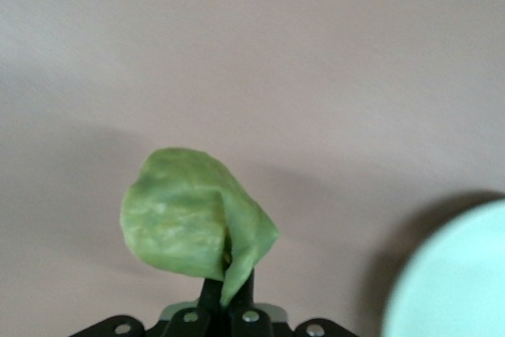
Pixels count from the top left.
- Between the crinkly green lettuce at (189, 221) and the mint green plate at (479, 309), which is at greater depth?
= mint green plate
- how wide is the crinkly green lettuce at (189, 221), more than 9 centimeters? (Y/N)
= N
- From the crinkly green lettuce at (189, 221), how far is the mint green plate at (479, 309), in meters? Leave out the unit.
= 0.259
